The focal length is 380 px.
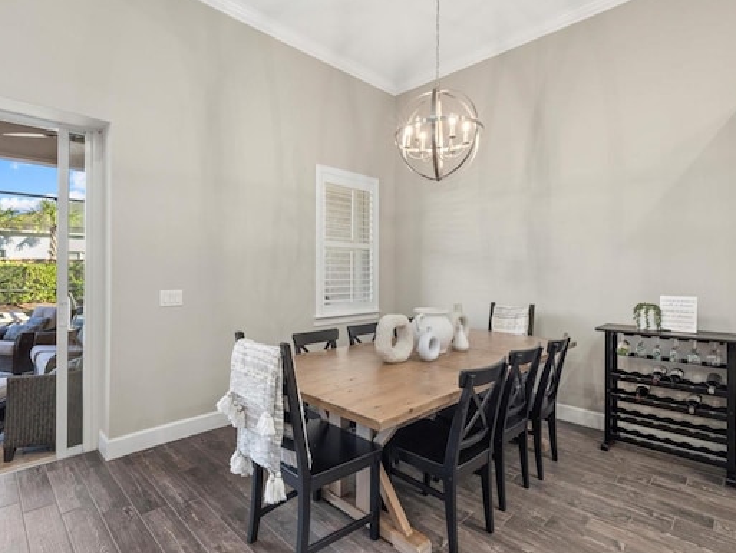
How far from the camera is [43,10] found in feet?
7.60

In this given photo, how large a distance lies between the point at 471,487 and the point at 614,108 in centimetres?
329

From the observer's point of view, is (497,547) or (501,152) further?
(501,152)

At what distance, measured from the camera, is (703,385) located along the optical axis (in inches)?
113

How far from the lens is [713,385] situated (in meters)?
2.84

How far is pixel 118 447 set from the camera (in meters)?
2.68

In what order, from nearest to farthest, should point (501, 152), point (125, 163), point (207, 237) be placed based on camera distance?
point (125, 163) → point (207, 237) → point (501, 152)

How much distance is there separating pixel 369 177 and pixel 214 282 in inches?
94.1

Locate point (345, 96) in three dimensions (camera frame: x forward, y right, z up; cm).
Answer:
(440, -29, 208)

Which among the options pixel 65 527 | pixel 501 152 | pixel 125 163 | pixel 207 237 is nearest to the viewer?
pixel 65 527

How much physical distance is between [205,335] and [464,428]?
229 cm

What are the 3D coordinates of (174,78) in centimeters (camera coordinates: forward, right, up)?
(295, -157, 159)

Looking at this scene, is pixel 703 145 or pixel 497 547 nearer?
pixel 497 547

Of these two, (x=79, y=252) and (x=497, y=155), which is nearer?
(x=79, y=252)

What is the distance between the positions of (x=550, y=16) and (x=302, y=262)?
130 inches

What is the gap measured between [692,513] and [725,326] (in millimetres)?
1419

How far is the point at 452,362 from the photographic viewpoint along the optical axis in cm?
241

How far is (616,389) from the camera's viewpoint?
3.17 m

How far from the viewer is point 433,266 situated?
4.68 meters

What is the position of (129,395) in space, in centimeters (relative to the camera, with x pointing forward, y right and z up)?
(276, -181, -90)

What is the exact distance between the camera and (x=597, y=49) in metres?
3.54

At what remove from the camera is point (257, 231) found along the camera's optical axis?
140 inches

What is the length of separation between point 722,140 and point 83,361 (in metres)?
5.03
